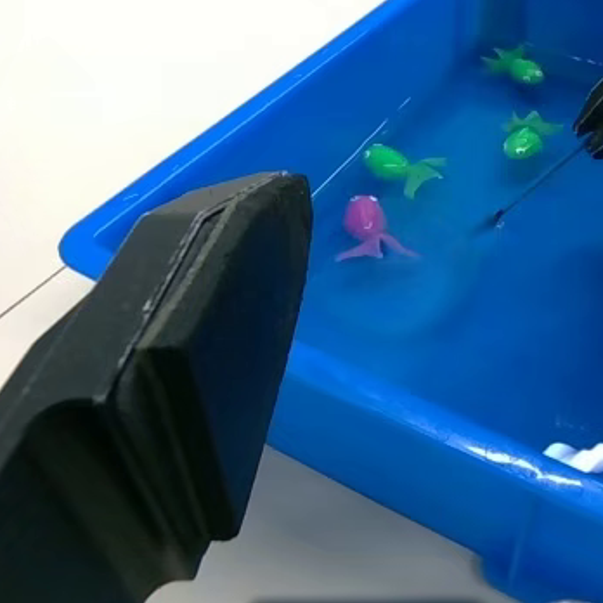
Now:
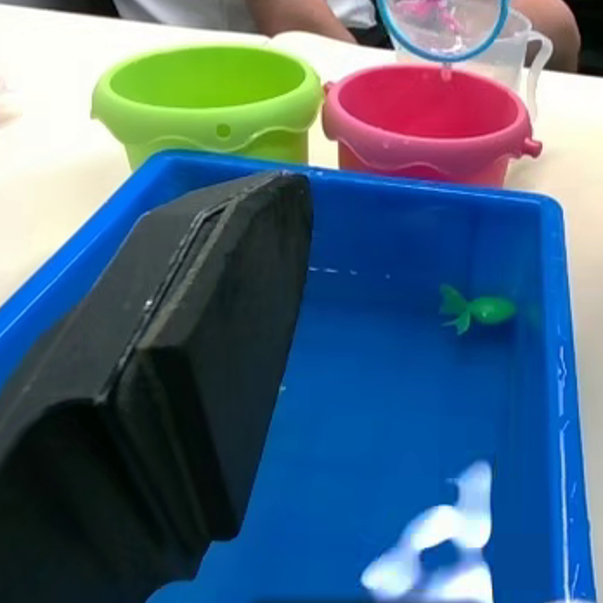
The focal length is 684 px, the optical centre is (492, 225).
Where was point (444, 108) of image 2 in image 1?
out of view
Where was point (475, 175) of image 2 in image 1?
out of view
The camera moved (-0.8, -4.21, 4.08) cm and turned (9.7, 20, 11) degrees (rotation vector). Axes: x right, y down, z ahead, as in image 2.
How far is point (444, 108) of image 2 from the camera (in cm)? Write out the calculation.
Match in image 1: out of view, so can't triangulate
Estimated depth ≈ 43.1 cm
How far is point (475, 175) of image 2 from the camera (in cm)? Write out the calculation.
Match in image 1: out of view, so can't triangulate
Estimated depth ≈ 35.0 cm
